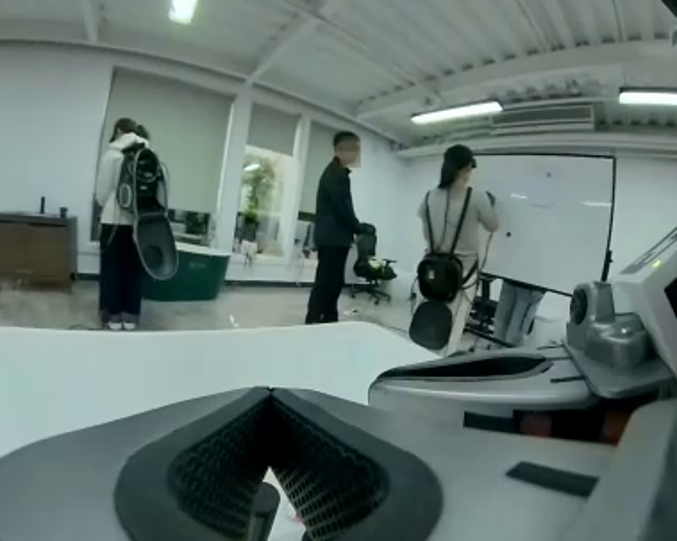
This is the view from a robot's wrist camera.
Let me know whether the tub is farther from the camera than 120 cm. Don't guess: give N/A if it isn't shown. yes
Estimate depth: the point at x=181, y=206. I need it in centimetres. 291 cm
